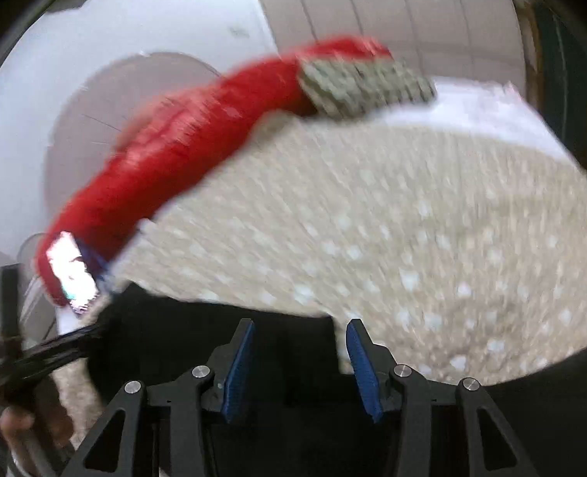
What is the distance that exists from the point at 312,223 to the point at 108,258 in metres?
0.41

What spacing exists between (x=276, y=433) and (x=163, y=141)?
58.2 centimetres

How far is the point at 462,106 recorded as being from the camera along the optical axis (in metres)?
0.50

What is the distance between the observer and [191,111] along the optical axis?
0.51 meters

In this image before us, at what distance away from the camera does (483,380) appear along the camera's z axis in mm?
100

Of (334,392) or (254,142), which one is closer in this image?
(334,392)

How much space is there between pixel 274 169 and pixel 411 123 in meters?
0.32

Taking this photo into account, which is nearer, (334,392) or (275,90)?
(334,392)

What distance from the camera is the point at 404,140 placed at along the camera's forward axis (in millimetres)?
364

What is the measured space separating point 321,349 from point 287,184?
26.4 cm

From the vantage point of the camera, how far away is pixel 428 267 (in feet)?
0.60

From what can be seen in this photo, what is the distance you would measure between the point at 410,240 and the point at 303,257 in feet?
0.35

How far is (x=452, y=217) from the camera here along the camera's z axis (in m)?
0.21

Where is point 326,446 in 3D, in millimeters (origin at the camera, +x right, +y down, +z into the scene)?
(19, 118, 98)

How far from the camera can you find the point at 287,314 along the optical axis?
0.19 m

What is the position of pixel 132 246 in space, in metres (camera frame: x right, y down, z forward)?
(-0.315, 0.008, 0.392)

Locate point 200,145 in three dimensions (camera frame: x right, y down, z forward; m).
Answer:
(-0.194, -0.199, 0.450)

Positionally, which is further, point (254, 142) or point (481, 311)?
point (254, 142)

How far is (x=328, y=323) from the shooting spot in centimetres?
16.8

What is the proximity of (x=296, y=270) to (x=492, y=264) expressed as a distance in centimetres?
19.0

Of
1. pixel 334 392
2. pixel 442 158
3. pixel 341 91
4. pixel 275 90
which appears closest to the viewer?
pixel 334 392

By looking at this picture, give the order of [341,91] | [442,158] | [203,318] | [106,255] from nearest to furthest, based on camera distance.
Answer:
[203,318]
[442,158]
[106,255]
[341,91]

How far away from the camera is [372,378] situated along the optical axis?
0.07 m
